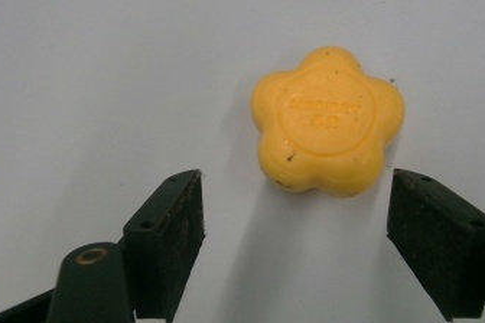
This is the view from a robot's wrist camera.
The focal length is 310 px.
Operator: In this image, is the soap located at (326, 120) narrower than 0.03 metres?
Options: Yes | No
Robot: No
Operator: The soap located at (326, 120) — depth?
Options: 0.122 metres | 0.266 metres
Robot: 0.122 metres
